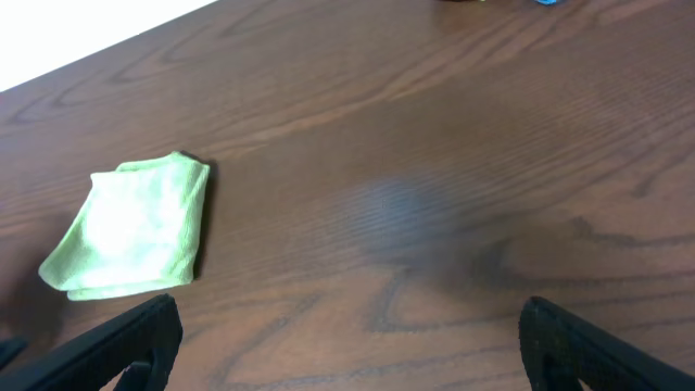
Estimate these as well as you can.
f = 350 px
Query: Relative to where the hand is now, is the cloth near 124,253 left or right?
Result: Going by the photo, left.
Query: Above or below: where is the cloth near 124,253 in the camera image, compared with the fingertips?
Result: The cloth near 124,253 appears above the fingertips in the camera image.
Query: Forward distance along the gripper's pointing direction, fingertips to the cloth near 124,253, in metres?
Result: About 0.212 metres.
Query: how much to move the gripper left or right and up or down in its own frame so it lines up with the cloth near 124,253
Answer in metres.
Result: It's 0.215 metres to the left and 0.123 metres down.
